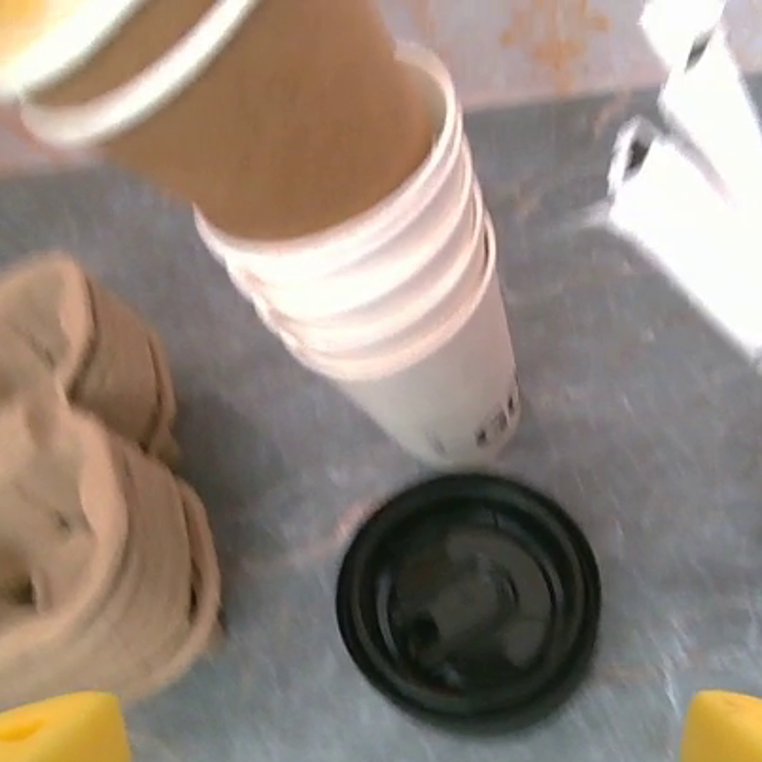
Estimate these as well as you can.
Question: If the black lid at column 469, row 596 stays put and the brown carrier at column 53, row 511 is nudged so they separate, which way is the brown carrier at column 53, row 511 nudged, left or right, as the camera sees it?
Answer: Left

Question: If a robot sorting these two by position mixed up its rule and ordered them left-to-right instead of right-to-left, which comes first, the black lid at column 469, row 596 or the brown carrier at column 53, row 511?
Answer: The brown carrier

